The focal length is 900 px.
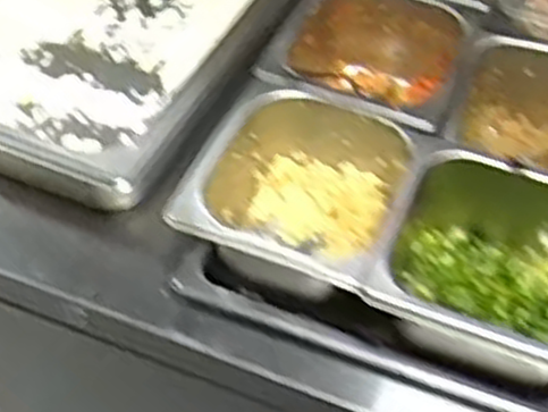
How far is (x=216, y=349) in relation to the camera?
71.0 cm

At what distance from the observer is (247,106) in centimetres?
74.1

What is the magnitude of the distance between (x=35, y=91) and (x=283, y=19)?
0.863ft

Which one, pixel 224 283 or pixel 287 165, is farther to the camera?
pixel 287 165

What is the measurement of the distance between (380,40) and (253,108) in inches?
7.98

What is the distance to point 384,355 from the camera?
26.94 inches

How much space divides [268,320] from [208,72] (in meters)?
0.21

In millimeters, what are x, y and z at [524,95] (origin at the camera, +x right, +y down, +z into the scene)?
(234, -103, 821)

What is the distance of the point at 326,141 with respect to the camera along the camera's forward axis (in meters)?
0.77

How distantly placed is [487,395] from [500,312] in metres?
0.07

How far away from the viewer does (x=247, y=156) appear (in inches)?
29.74

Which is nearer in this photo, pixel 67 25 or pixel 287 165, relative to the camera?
pixel 287 165

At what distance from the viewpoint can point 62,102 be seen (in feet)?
2.88

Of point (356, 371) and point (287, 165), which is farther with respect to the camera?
point (287, 165)

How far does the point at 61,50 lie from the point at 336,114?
1.109ft

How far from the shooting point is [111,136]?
2.782 feet

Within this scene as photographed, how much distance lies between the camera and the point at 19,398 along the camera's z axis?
100.9 centimetres

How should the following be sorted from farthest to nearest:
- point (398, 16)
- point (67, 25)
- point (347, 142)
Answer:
point (67, 25) > point (398, 16) > point (347, 142)

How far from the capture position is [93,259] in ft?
2.52

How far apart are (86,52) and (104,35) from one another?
32 millimetres

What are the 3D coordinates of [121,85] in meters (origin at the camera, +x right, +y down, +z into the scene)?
(-0.150, -0.119, 0.893)

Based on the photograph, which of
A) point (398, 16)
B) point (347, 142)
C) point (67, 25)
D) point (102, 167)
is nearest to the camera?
point (102, 167)

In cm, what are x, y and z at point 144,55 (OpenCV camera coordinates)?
(-13.4, -15.7, 93.2)
